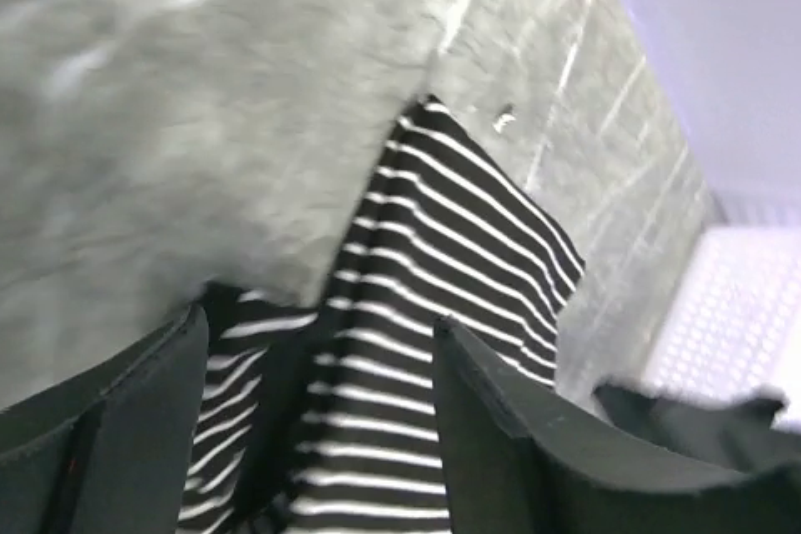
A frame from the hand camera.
Prompt: Need the left-right offset of the striped cloth at column 349, row 523 wrt the fingertips. Measure in centimeters.
Response: Something like 0.8 centimeters right.

